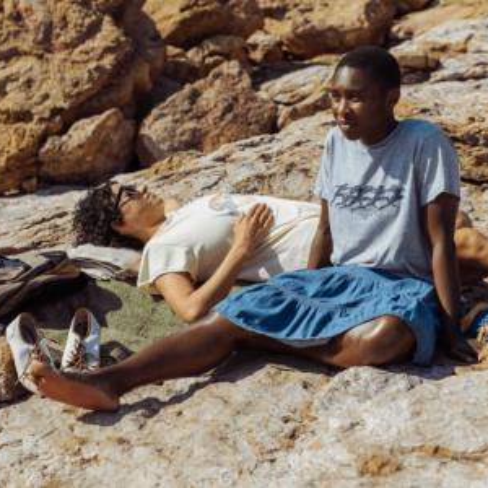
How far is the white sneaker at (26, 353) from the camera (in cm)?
350.8
